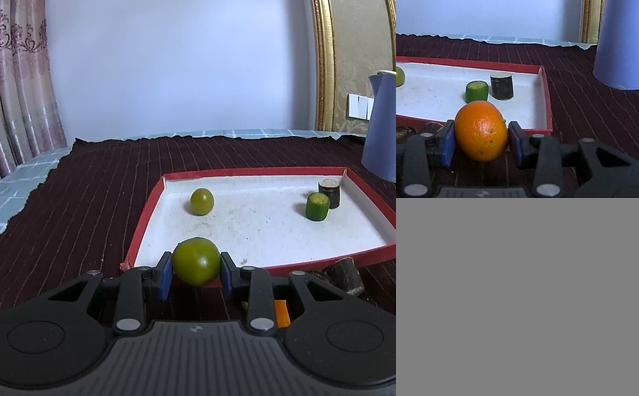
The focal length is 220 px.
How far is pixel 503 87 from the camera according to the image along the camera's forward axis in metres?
0.33

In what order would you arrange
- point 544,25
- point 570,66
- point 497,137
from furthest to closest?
point 544,25 → point 570,66 → point 497,137

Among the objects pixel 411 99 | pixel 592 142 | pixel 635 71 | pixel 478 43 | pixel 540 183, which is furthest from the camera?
pixel 478 43

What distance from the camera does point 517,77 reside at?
38.8cm

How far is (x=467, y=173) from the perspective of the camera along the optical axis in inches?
8.01

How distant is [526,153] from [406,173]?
0.166 feet

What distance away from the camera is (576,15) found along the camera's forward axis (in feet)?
2.83

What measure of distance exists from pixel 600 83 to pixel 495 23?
2.178ft

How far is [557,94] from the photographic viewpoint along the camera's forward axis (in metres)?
0.36

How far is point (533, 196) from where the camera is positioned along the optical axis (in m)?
0.06

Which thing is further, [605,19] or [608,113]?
[605,19]

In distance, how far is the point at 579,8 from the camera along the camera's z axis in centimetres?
84.8

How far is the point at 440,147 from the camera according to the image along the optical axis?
9.1 centimetres

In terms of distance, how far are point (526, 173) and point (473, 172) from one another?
0.165 ft

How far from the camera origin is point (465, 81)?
1.270ft

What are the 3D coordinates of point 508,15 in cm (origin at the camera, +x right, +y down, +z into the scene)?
(-3.2, -35.4, 92.5)

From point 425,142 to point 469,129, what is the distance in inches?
1.42

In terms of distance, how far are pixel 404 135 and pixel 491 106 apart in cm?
12.6

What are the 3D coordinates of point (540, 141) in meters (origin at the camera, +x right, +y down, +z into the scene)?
(0.010, 0.018, 0.098)

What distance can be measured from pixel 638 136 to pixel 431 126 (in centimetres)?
25.2

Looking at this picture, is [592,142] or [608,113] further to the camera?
[608,113]

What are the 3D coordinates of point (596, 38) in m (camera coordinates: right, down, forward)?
(0.299, -0.211, 0.781)

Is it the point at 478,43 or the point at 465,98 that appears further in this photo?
the point at 478,43
